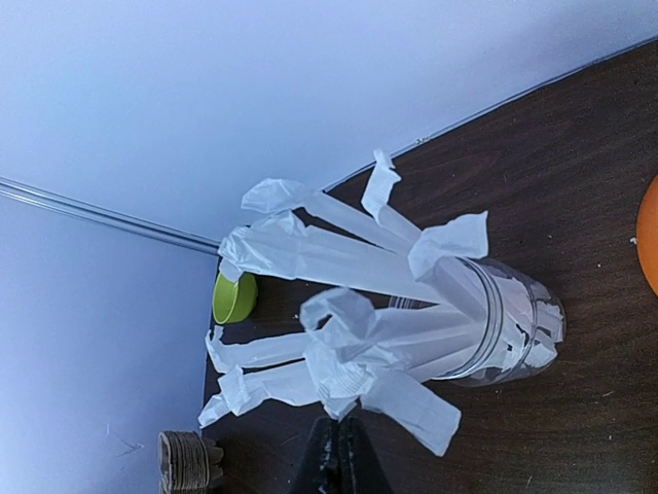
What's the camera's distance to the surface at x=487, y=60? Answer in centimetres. 27
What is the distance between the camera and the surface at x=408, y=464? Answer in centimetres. 28
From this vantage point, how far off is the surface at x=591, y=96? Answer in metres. 0.22
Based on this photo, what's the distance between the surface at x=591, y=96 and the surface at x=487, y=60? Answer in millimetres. 100
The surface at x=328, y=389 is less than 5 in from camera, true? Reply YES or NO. YES.
